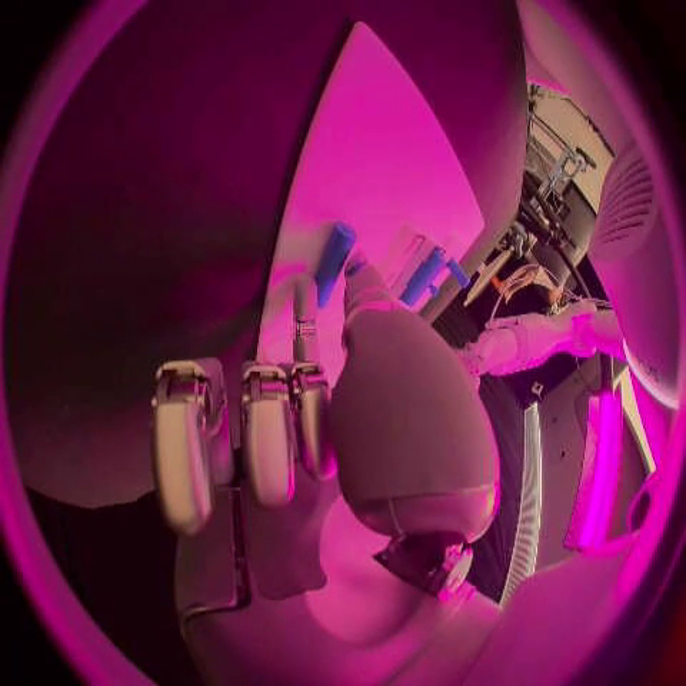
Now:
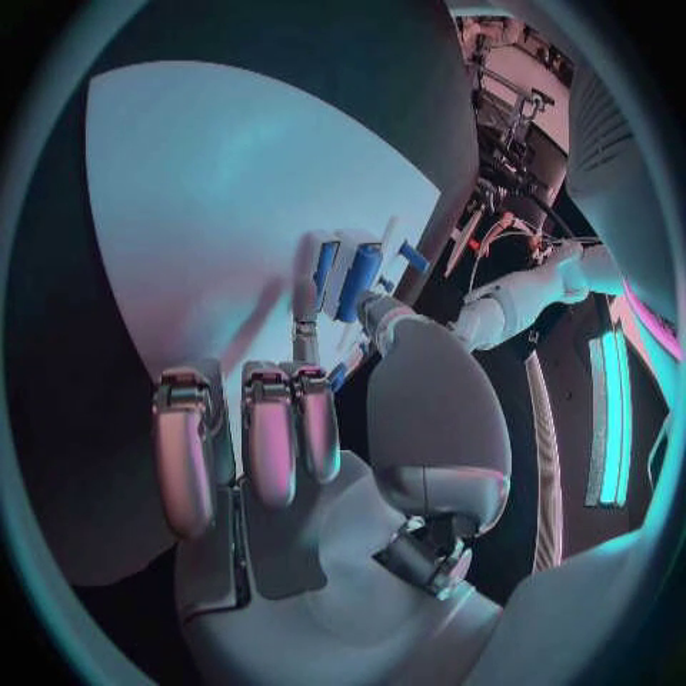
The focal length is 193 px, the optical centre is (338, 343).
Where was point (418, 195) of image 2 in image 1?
[470, 222]
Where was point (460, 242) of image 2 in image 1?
[485, 276]
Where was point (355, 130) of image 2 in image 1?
[452, 162]
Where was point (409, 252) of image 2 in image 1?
[453, 265]
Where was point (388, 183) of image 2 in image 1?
[456, 206]
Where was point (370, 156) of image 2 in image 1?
[453, 183]
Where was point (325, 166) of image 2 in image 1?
[430, 180]
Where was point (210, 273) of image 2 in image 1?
[348, 218]
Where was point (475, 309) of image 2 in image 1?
[493, 335]
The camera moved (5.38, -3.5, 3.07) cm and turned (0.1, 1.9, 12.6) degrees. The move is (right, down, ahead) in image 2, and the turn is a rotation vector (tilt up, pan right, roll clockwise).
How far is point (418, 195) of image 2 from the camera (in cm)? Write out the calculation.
Same point in image 1: (470, 222)
Lens distortion: too large to triangulate
Estimated depth ~ 20.6 cm
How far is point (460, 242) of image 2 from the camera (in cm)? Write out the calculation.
Same point in image 1: (485, 276)
Lens distortion: too large to triangulate
Estimated depth ~ 135.9 cm
